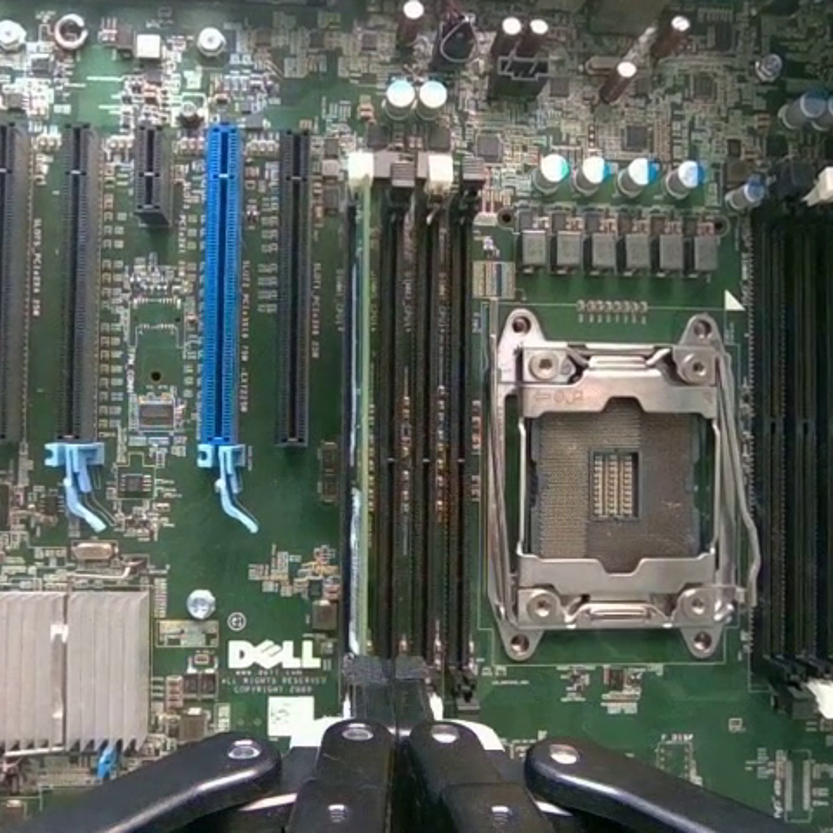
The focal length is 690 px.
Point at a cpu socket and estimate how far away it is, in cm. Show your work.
Position in the image: (618, 516)
Edges: (620, 345), (622, 628)
Size in pixels = sqrt((622 - 620)**2 + (628 - 345)**2) = 283 px
Real size ~ 8.4 cm
Depth = focal length * real size / size in pixels = 690 * 8.4 / 283 = 20.5 cm
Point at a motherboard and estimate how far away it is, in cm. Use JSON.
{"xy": [278, 342], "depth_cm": 20.0}
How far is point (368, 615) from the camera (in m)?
0.199
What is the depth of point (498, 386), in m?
0.204
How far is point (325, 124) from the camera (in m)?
0.206
